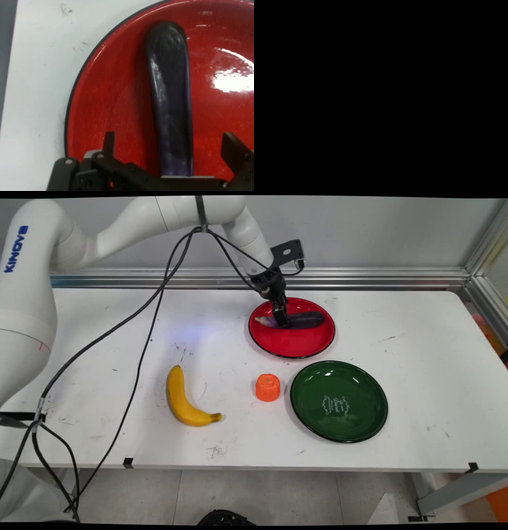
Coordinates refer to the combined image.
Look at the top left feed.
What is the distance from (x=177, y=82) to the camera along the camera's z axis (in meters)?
0.206

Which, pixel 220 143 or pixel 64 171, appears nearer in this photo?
pixel 64 171

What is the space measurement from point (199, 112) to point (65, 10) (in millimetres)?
178

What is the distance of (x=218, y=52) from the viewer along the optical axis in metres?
0.240

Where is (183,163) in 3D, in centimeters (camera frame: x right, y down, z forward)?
(4.6, 5.7, 20.1)

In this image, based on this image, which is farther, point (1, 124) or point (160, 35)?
point (1, 124)

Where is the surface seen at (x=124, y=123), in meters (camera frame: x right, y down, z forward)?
(-0.002, 0.028, 0.239)

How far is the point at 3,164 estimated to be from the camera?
248mm

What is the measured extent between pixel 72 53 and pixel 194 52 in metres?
0.126

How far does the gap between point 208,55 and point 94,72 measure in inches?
4.50

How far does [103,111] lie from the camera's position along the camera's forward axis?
9.38 inches

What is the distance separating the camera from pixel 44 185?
24.1cm

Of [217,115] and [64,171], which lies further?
[217,115]

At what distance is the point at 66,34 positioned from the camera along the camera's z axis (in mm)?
260

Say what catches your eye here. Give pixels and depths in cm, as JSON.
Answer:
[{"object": "eggplant", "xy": [170, 99], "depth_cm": 20.6}]

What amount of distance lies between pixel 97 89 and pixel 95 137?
0.152ft

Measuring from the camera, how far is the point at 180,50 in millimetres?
209

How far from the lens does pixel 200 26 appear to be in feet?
0.772
